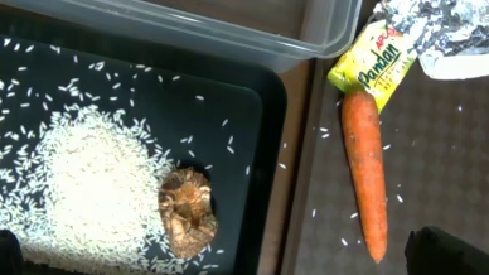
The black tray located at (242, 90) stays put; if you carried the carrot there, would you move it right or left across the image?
Left
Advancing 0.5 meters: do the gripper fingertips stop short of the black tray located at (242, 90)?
Nope
